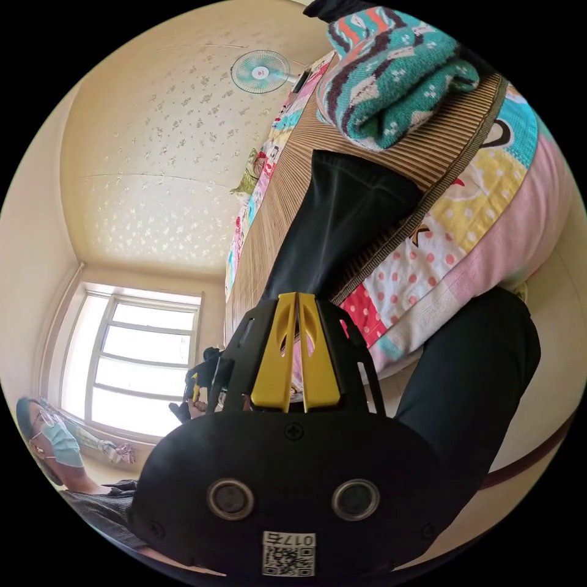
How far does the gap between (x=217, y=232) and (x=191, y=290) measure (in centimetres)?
102.4

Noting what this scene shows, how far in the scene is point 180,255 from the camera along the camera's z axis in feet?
7.107

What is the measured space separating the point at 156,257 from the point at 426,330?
2.987 m

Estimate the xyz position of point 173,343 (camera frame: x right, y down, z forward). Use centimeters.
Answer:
(-173.9, 63.2, 209.9)

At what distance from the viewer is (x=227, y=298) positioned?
1841 mm

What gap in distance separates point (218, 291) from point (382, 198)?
2.765 metres

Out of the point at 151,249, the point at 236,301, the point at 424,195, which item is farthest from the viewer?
the point at 151,249

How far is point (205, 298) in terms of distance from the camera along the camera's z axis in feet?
8.121

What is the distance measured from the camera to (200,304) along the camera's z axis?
2379 mm

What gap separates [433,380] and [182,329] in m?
2.820

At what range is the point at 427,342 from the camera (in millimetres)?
183

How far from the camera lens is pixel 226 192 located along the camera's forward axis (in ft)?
5.399

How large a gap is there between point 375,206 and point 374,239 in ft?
0.158

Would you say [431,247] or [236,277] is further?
[236,277]

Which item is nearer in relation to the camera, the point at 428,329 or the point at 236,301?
the point at 428,329

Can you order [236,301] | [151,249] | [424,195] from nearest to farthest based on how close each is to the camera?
[424,195] → [236,301] → [151,249]

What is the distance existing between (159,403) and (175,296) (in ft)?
5.167

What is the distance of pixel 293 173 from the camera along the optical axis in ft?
1.907

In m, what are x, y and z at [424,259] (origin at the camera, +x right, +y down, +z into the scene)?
(0.154, -0.047, 0.162)

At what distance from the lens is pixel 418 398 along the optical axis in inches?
6.10

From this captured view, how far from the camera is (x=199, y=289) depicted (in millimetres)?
2502

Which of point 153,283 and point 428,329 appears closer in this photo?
point 428,329

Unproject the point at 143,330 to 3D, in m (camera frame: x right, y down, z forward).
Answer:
(-2.216, 0.454, 1.948)
